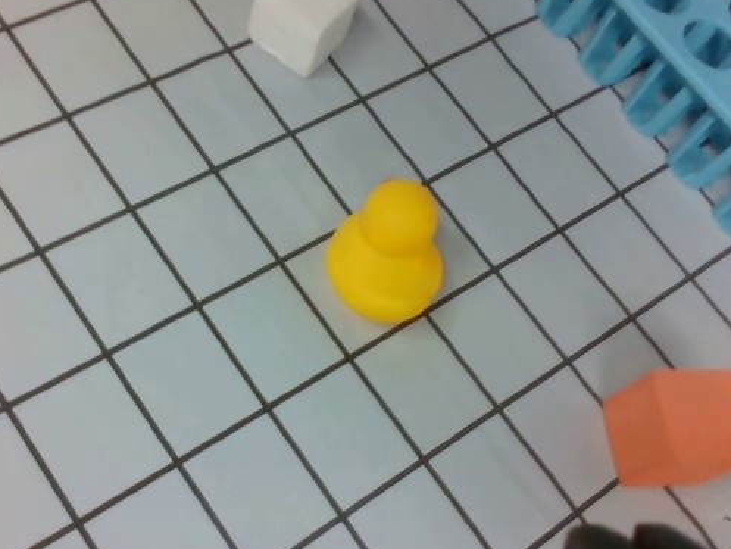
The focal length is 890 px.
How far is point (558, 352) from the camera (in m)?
0.370
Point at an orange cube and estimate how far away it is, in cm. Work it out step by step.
Pixel: (674, 421)
Edge pixels: (673, 370), (673, 483)
Size in the image = 483 - 370 = 113 px
Actual size ~ 4.2 cm
Distance = focal length * actual size / size in the image = 890 * 4.2 / 113 = 33.1 cm
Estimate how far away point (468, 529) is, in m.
0.331
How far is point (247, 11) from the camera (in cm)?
39.9
